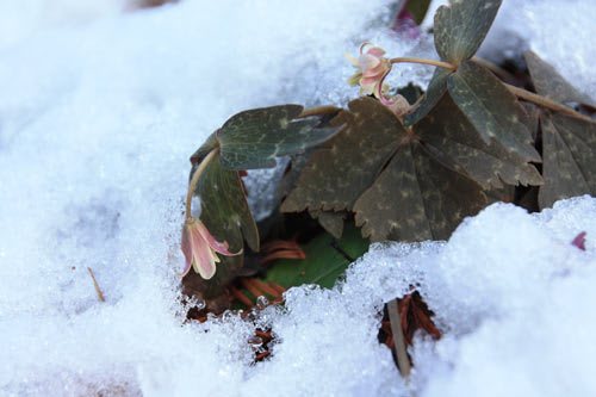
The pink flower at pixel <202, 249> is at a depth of 24.6cm.
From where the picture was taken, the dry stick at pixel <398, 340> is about 22.7cm away.
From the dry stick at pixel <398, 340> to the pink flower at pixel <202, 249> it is 6.9cm.
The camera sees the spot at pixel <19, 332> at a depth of 25.3cm.
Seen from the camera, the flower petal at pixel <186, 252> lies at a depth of 24.6cm.
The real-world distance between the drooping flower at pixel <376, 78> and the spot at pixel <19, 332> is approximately 14.4cm.
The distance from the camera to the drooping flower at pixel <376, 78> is 24.5cm.
